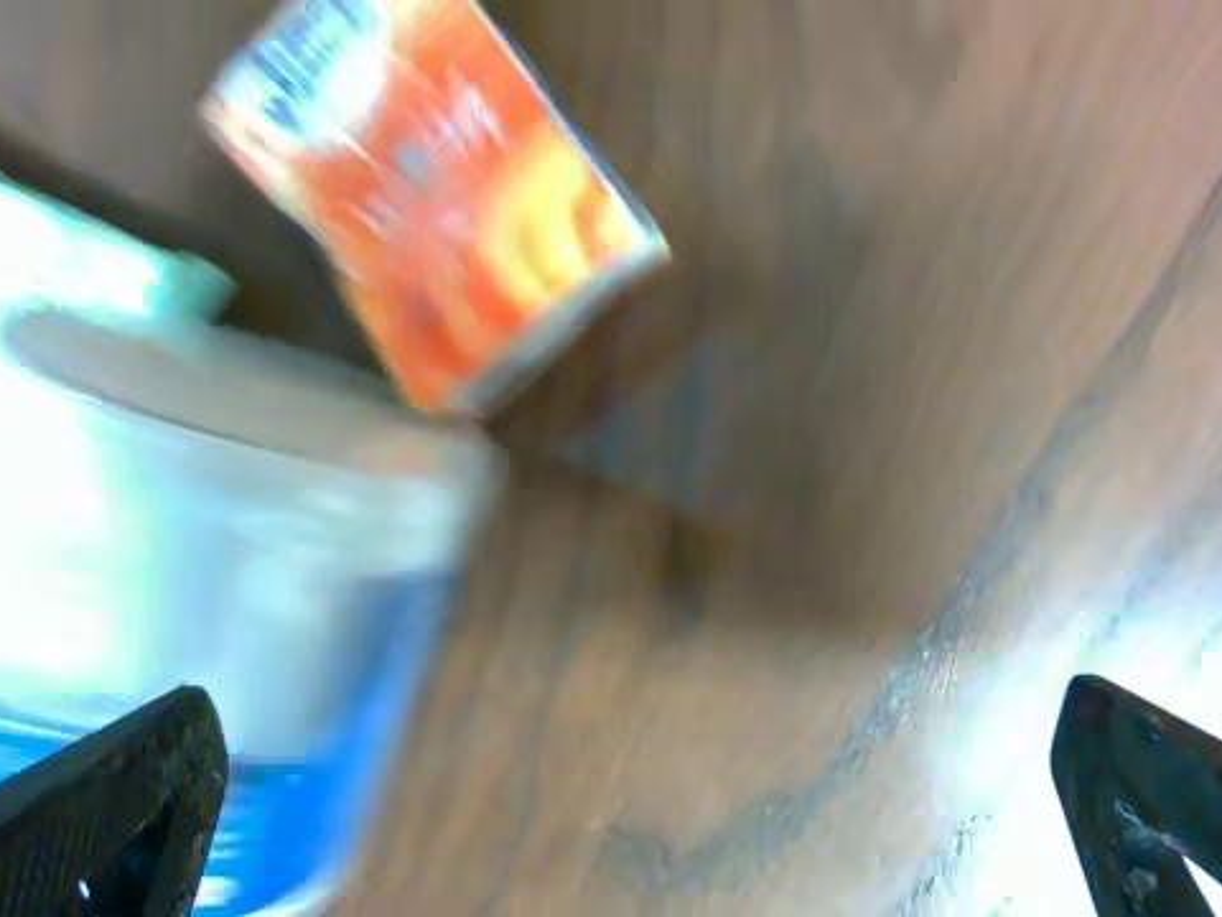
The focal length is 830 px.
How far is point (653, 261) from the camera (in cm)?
16.0
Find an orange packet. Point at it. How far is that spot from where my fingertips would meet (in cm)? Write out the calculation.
Where the fingertips would meet: at (622, 758), depth ≈ 9.5 cm
Orange packet: at (380, 113), depth ≈ 14.1 cm
Ahead = object depth - fingertip depth = 14.1 - 9.5 = 4.6 cm
Right of the fingertips ≈ -4.2 cm
Down from the fingertips ≈ -9.4 cm
Total distance = sqrt(ahead^2 + right^2 + down^2) = sqrt(4.6^2 + (-4.2)^2 + (-9.4)^2) = 11.3 cm
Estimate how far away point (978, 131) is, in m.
0.143
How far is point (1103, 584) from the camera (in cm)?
14.1
